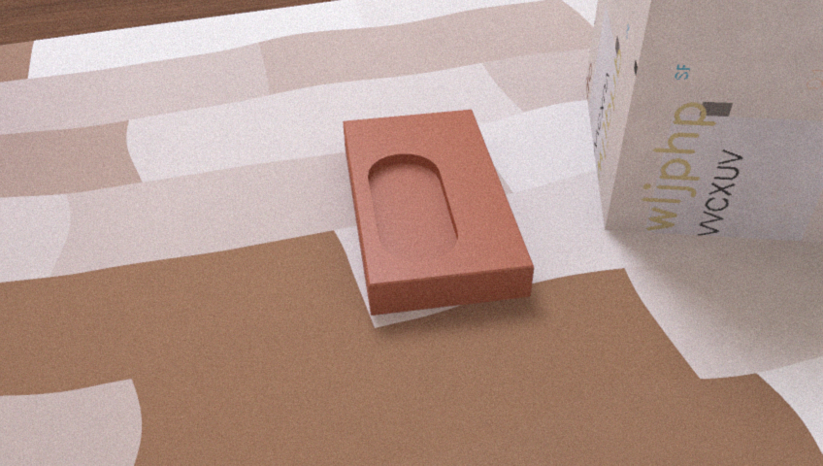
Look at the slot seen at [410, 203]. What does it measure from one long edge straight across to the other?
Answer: about 1.0 inches
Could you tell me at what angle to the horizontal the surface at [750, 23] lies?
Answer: about 90°
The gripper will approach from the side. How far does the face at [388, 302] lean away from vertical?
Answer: about 0°
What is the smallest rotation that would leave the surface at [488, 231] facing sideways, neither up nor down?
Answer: about 90°
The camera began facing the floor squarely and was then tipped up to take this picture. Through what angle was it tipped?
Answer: about 49°
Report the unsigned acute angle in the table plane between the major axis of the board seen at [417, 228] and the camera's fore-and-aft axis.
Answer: about 8°
